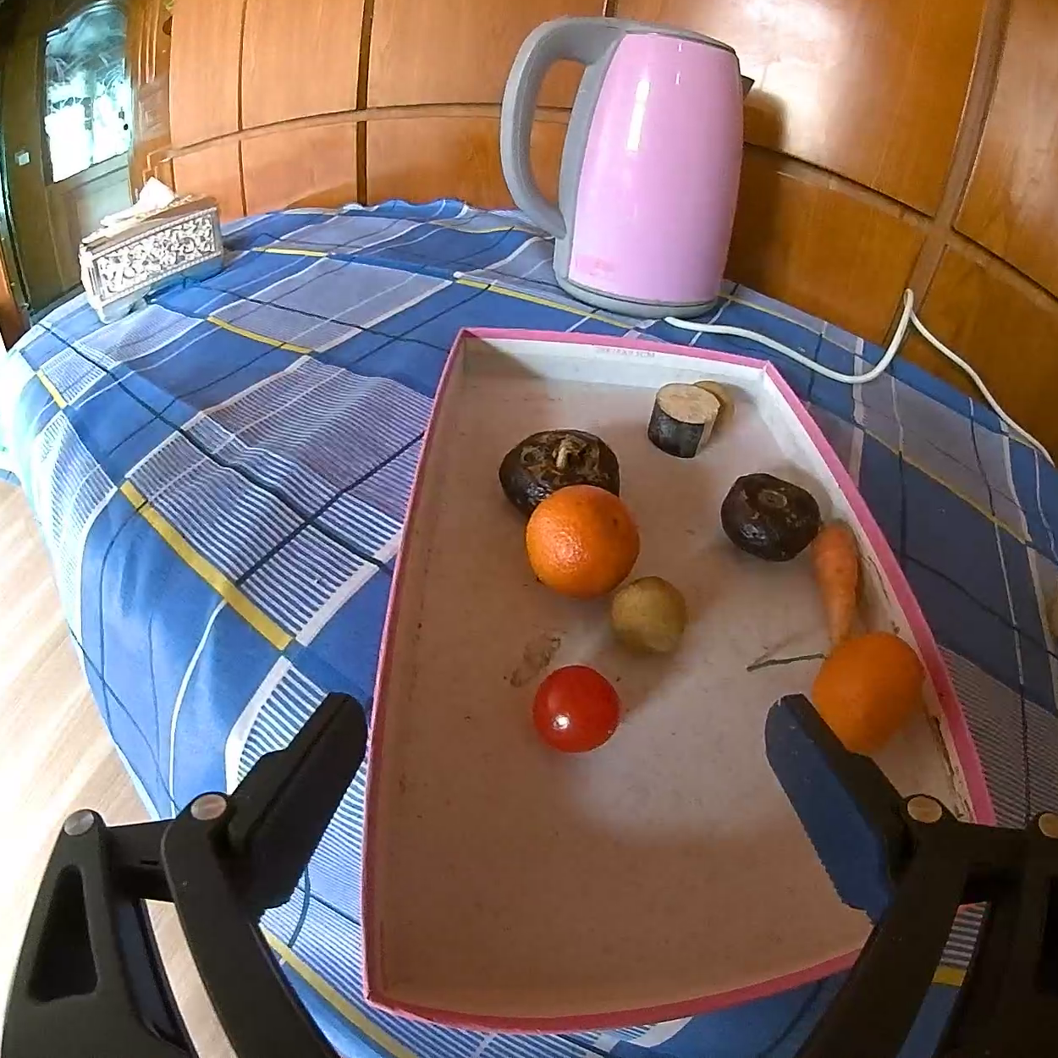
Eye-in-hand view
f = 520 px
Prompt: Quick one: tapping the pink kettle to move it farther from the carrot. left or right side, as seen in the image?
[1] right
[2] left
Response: [1]

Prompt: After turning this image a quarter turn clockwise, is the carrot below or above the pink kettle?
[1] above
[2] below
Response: [2]

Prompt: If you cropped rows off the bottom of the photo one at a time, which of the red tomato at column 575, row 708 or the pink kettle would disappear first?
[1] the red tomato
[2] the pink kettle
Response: [1]

